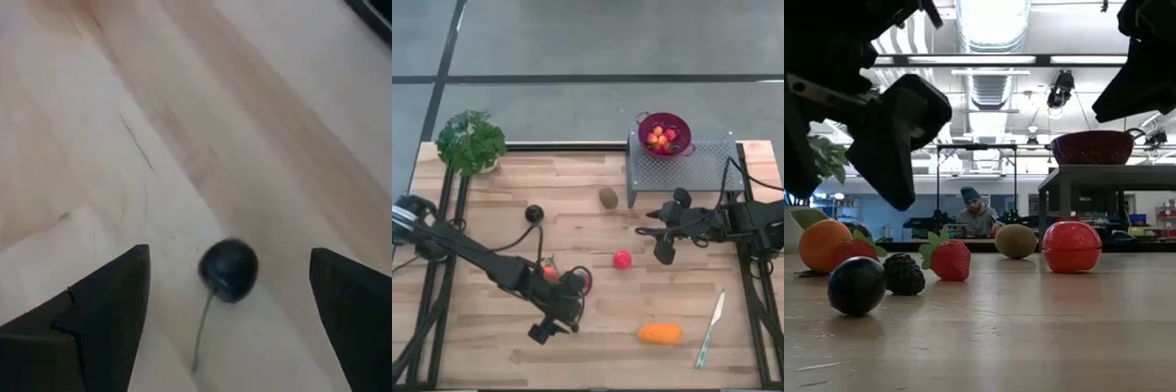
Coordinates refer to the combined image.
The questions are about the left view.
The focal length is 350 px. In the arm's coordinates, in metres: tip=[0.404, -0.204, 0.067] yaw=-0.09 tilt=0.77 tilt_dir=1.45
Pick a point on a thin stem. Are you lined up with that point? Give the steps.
Thin stem: pixel (203, 321)
Going straight down, the gripper lands at: (223, 279)
Error right in the image ≈ -0.008 m
Error up in the image ≈ -0.014 m
Image right, in the arm's axes = (cos(yaw), sin(yaw)) = (cos(-0.09), sin(-0.09)) = (0.996, -0.090)
Image up, in the arm's axes = (-sin(yaw), cos(yaw)) = (0.090, 0.996)
Move = error right × image right + error up × image up = -0.008 × (0.996, -0.090) + (-0.014) × (0.090, 0.996) = (-0.009, -0.013) m
Target = tip + move = (0.404, -0.204) + (-0.009, -0.013) = (0.395, -0.217) m
Length of the move = √((-0.009)² + (-0.013)²) = 0.016 m
Lined up (within 0.02 m)? 0.016 < 0.02, so yes
